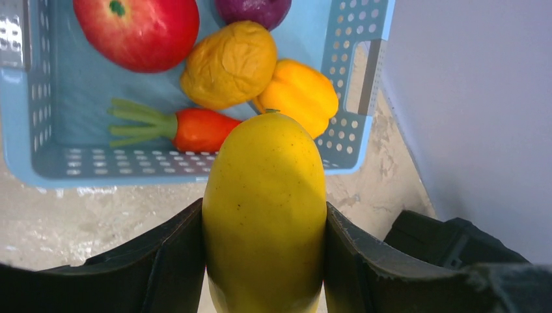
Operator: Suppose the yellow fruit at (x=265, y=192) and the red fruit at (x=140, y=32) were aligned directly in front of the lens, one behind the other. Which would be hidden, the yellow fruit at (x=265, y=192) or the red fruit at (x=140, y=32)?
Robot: the red fruit
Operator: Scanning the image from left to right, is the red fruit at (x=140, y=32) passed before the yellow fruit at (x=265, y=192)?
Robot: yes
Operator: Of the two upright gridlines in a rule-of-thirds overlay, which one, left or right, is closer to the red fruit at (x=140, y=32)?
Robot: left
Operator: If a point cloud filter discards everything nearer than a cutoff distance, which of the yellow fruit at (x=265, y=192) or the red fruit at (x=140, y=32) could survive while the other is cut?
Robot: the red fruit
